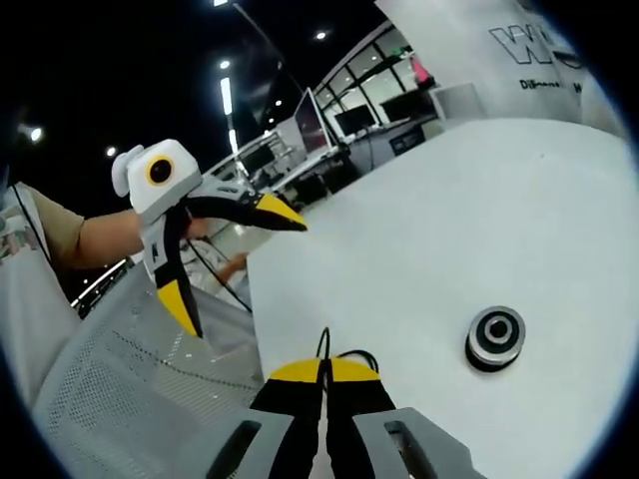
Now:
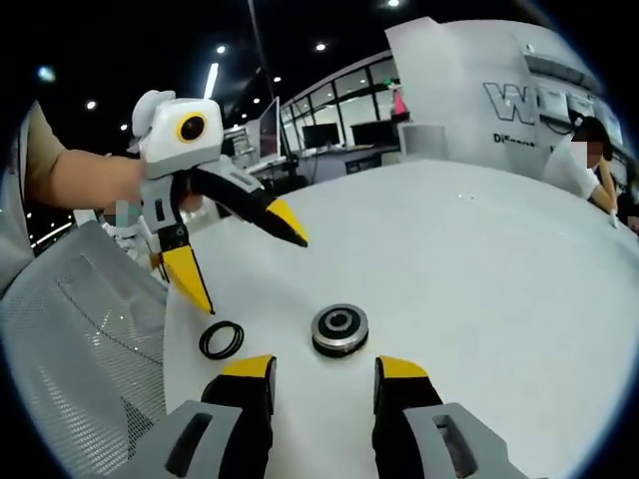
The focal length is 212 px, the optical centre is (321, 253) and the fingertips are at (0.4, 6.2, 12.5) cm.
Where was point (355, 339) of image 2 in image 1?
[513, 353]
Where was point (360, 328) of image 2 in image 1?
[519, 339]
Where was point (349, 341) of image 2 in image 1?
[509, 356]
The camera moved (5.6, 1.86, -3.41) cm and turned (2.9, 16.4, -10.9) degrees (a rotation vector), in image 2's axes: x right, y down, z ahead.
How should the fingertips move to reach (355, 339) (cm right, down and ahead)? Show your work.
In image 1: (513, 353)
Lens distortion: too large to triangulate
Depth ≈ 13.4 cm
Right of the camera ≈ 2.3 cm
Down from the camera ≈ 5.9 cm
Offset = (right, down, depth) - fingertips = (2.3, 5.9, 13.4) - (0.4, 6.2, 12.5) = (1.9, -0.3, 0.9) cm
Would the fingertips close on that exact spot? maybe
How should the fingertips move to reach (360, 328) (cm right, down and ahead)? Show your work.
In image 1: (519, 339)
Lens distortion: too large to triangulate
Depth ≈ 14.0 cm
Right of the camera ≈ 2.7 cm
Down from the camera ≈ 5.3 cm
Offset = (right, down, depth) - fingertips = (2.7, 5.3, 14.0) - (0.4, 6.2, 12.5) = (2.3, -0.9, 1.5) cm
Would the fingertips close on that exact spot? maybe
